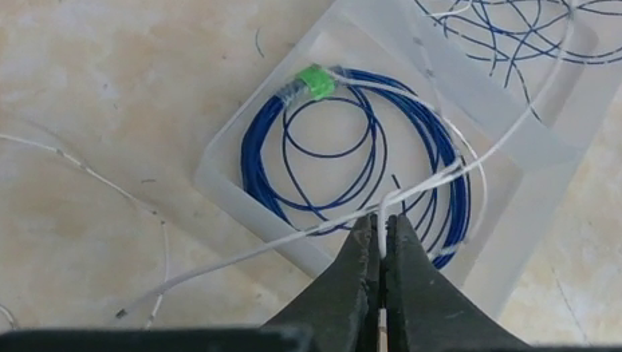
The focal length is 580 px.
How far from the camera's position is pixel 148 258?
1.029ft

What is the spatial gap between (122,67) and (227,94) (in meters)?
0.06

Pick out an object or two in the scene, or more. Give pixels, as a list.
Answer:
- clear plastic tray (228, 185)
- thin whitish wire (211, 268)

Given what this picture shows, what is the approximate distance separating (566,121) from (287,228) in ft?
0.72

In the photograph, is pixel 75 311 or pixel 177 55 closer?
pixel 75 311

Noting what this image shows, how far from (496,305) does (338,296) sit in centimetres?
28.5

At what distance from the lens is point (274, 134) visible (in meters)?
0.34

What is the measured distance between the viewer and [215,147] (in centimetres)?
33.3

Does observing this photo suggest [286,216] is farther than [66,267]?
Yes

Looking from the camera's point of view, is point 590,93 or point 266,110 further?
point 590,93

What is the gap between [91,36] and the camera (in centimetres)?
32.8

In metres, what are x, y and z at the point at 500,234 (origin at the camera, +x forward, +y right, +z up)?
(0.370, 0.125, -0.039)

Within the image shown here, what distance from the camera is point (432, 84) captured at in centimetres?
37.0

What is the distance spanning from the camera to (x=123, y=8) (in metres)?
0.34

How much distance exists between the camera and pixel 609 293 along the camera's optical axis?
386 mm

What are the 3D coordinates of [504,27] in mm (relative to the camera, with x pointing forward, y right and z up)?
(396, 138, 106)

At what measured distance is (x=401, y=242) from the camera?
0.392ft

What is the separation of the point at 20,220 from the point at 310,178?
14.7cm
